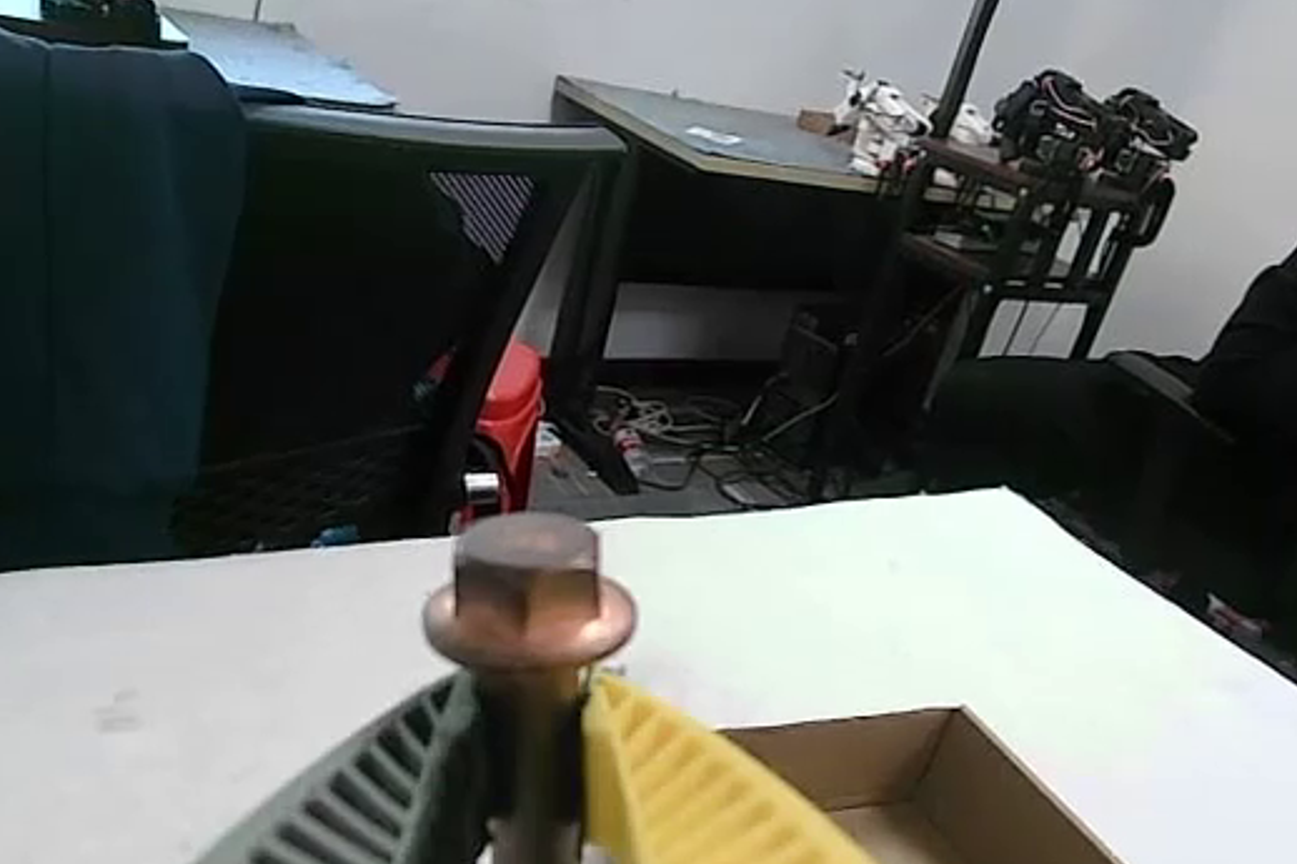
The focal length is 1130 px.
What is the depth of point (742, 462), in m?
2.454
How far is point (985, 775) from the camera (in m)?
0.435
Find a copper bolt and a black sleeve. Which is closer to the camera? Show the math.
Copper bolt: pixel (527, 612), depth ≈ 10.9 cm
Black sleeve: pixel (1283, 304), depth ≈ 158.4 cm
Depths: 10.9 < 158.4
Answer: copper bolt
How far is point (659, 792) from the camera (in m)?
0.100
